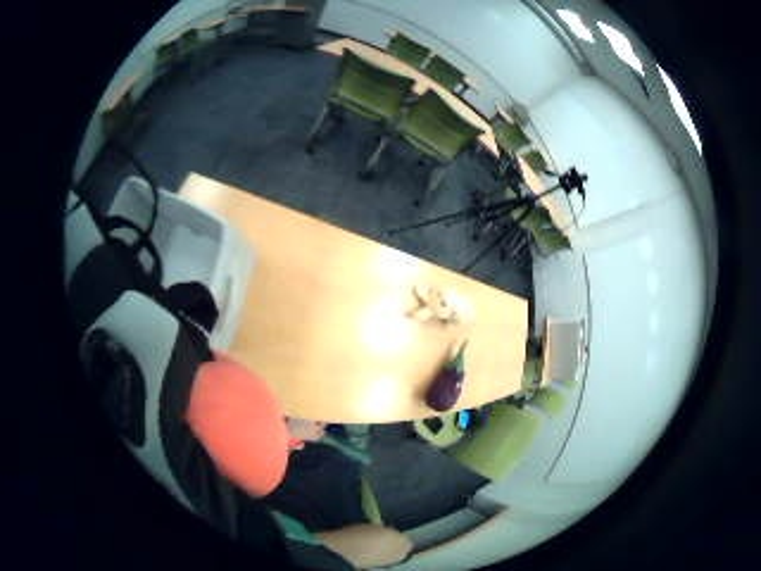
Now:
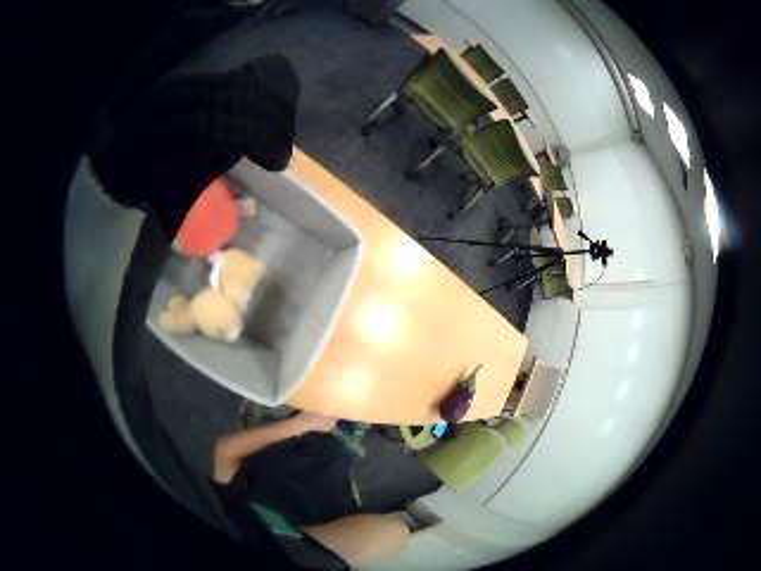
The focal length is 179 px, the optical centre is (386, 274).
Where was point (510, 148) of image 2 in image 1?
[446, 117]
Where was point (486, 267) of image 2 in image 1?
[471, 243]
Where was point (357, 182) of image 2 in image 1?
[313, 197]
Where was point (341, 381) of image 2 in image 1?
[291, 380]
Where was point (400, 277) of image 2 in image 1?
[326, 263]
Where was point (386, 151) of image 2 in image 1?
[334, 161]
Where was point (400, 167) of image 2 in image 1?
[352, 172]
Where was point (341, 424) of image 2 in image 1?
[334, 433]
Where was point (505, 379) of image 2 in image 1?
[508, 349]
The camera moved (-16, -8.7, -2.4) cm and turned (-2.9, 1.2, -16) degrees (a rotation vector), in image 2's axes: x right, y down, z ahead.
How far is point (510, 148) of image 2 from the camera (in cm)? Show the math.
In image 1: (446, 117)
Lens distortion: too large to triangulate
Estimated depth ≈ 71.6 cm
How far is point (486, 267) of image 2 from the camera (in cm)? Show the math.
In image 1: (471, 243)
Lens distortion: too large to triangulate
Estimated depth ≈ 178.0 cm
